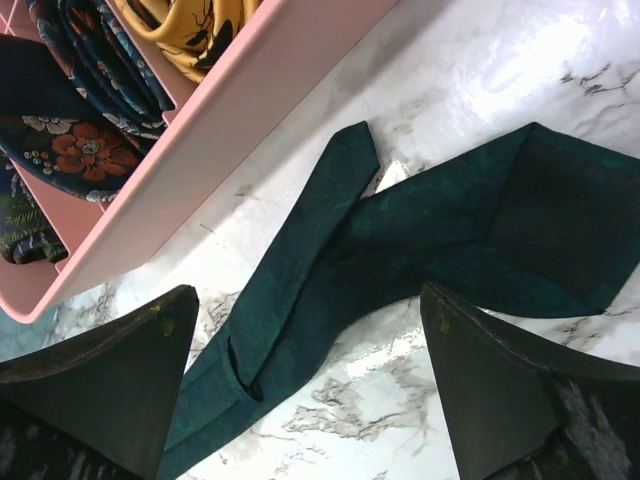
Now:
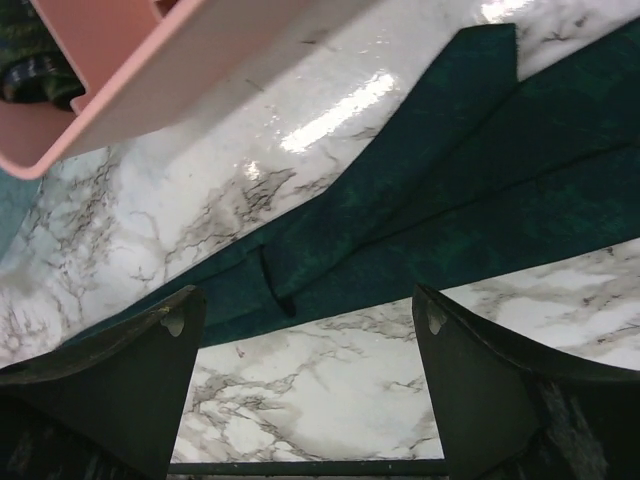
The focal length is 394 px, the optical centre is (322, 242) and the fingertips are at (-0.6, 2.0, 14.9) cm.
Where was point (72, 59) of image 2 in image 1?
[58, 233]
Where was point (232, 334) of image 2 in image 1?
[225, 435]
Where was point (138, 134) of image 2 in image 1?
[126, 271]
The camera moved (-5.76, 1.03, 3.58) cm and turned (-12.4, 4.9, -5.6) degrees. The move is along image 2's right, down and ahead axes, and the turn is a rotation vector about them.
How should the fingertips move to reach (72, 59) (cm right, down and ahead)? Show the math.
Same point in image 1: (58, 233)
Lens distortion: small
With the camera's turn undone = (58, 233) rotated by (12.4, -4.9, 5.6) degrees = (1, 112)
Disparity in x = 1 - 72 = -71 px
Pixels from centre = 1 - 322 = -321 px
Depth = (focal length × move right - pixels from centre × move ahead) / disparity = (394 × (-5.76) - (-321) × 3.58) / (-71) = (-2269.44 - (-1149.18)) / (-71) = -1120.26 / (-71) = 15.8 cm
Right of the camera ≈ -10.2 cm
Down from the camera ≈ -7.4 cm
Offset = (right, down, depth) - fingertips = (-10.2, -7.4, 15.8) - (-0.6, 2.0, 14.9) = (-9.6, -9.4, 0.9) cm
Between the fingers? no
